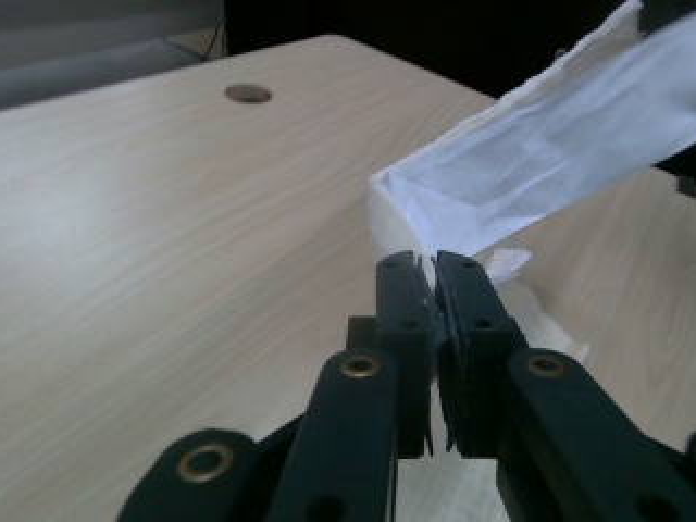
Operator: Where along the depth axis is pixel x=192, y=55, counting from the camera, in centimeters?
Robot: 178.0 centimeters
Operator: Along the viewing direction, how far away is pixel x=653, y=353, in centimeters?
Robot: 30.2 centimeters
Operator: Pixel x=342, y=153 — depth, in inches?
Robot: 17.3 inches
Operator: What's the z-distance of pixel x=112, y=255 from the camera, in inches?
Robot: 12.2 inches
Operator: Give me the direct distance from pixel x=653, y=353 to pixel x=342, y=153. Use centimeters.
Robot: 29.9 centimeters
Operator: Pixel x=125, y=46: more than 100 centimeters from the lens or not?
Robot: yes
